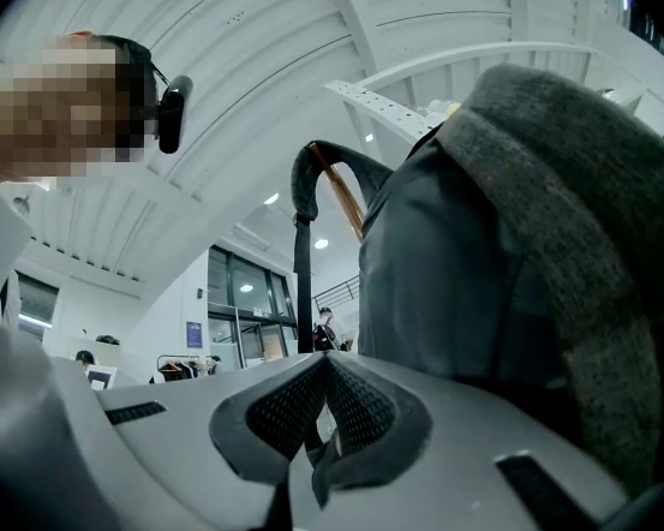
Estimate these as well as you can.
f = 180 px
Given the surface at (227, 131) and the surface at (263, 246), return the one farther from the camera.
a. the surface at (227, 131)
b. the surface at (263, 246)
b. the surface at (263, 246)

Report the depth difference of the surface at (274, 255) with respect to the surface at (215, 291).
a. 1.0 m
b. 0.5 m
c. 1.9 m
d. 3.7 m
c. 1.9 m

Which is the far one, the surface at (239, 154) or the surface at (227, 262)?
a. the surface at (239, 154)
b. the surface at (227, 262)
b. the surface at (227, 262)

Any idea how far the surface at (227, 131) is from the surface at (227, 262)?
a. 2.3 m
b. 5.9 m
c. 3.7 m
c. 3.7 m

